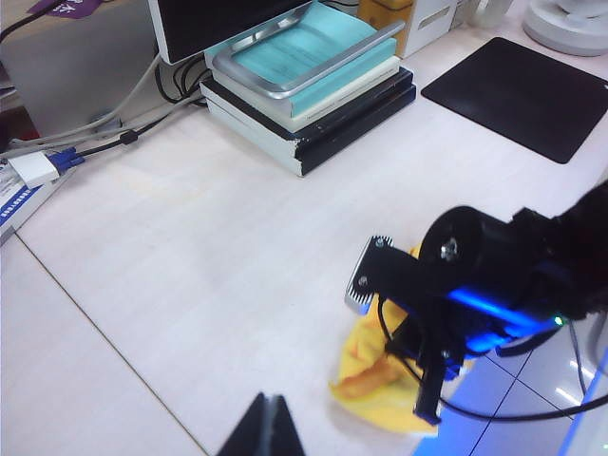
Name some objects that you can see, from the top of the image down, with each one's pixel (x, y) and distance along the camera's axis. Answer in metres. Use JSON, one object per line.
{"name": "computer monitor", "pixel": [183, 28], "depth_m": 0.453}
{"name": "teal book", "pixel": [324, 31], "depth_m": 0.696}
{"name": "grey metal frame", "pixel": [223, 61], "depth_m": 0.613}
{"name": "white book", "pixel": [389, 66], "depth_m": 0.706}
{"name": "black mouse pad", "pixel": [548, 106], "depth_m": 0.773}
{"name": "white video adapter", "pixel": [35, 169], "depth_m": 0.547}

